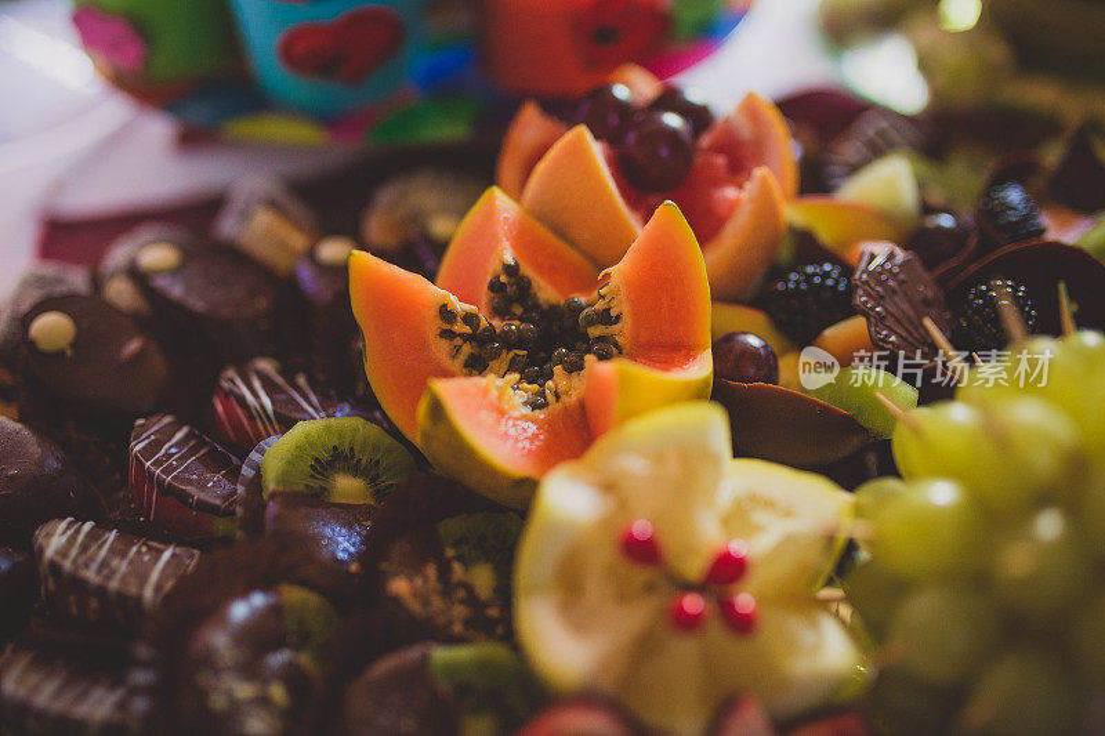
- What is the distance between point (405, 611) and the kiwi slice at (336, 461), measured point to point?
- 57 mm.
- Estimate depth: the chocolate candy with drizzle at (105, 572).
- 284 mm.
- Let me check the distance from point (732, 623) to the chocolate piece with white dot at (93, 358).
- 209 mm.
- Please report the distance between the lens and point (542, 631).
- 245 mm.
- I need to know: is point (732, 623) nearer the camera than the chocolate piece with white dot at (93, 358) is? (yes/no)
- Yes.
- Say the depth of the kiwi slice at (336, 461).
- 312 mm.
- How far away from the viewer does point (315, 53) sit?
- 421 mm.
